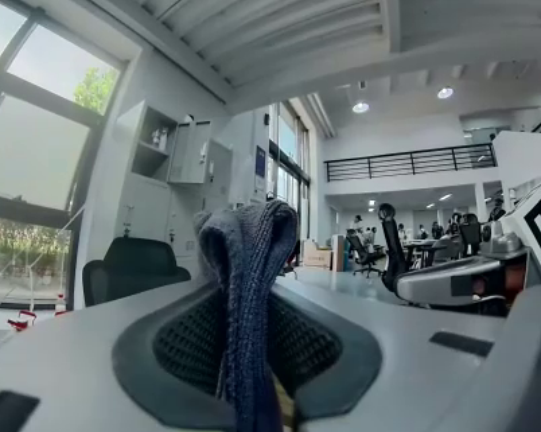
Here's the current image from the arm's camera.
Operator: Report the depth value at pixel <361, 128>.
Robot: approx. 6669 millimetres
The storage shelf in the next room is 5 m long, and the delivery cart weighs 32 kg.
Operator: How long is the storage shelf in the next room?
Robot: 5 m
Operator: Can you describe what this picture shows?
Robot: A wide-angle view across a light table shows a bunched dark blue knitted cloth up close, with office chairs, lockers, tall windows and a railed upper level in a bright workspace behind it.
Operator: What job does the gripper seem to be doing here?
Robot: It seems to be holding or handling a piece of dark blue knitted fabric above a light-coloured table.
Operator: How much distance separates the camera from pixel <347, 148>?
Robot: approx. 6897 millimetres
